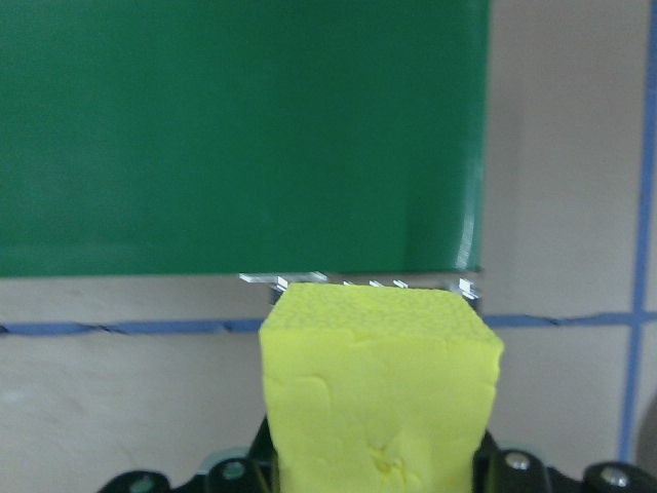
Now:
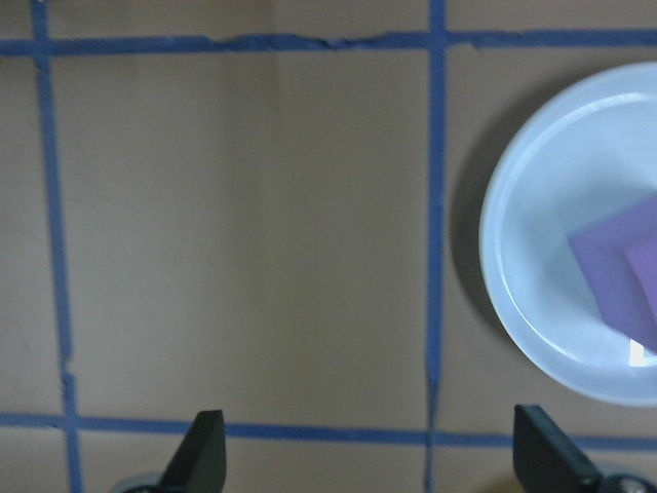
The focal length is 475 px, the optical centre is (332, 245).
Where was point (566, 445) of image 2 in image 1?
on the gripper
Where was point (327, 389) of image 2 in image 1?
out of view
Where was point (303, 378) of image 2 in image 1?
out of view
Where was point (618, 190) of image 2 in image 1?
out of view
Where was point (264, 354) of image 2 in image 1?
out of view
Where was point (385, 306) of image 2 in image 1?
out of view
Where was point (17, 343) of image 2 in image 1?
out of view
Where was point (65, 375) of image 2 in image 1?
out of view
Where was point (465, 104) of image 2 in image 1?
out of view
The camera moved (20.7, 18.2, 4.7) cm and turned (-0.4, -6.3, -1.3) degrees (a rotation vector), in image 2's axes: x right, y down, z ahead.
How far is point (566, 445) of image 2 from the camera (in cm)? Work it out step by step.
Same point in image 1: it moves with the camera, so can't triangulate
Estimated depth ≈ 12.0 cm
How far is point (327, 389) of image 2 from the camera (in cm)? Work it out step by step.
Same point in image 1: out of view, so can't triangulate
Estimated depth ≈ 30.8 cm
